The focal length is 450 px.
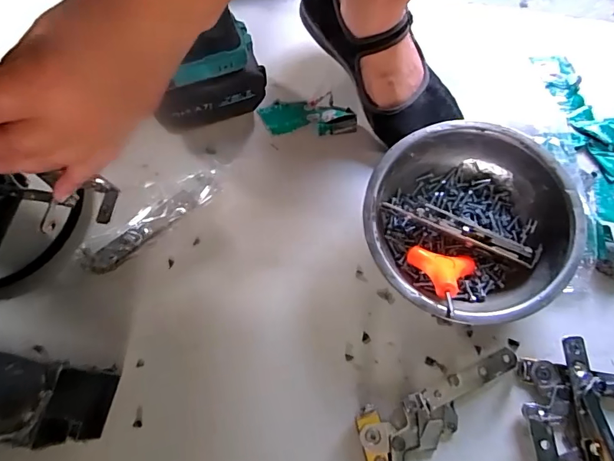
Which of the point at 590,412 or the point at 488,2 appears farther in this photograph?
the point at 488,2

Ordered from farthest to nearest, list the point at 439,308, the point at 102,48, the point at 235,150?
the point at 235,150 → the point at 439,308 → the point at 102,48

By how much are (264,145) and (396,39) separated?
0.565ft

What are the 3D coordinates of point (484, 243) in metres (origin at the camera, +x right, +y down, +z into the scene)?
(0.161, 0.012, 0.406)

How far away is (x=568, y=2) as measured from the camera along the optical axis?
0.552 meters

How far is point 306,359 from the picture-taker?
0.407m

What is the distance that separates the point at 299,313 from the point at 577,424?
0.815 ft

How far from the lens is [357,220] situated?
1.456 ft

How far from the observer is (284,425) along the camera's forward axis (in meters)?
0.388

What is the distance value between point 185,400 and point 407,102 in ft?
1.162

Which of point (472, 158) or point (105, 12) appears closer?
point (105, 12)

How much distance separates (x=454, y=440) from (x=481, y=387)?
0.164ft

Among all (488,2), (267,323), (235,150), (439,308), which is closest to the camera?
(439,308)

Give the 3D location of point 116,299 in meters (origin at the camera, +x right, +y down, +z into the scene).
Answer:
(-0.180, 0.066, 0.431)

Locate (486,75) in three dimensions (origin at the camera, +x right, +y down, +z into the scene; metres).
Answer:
(0.230, -0.197, 0.566)

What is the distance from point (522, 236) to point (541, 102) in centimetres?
19.1

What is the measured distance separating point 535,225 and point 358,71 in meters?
0.227

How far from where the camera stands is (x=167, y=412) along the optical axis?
0.397m

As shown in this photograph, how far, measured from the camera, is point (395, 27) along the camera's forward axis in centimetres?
42.4

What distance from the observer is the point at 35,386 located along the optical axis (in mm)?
313

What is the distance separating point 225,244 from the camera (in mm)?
448

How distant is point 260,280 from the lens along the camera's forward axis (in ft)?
1.416

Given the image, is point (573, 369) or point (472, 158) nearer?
point (573, 369)
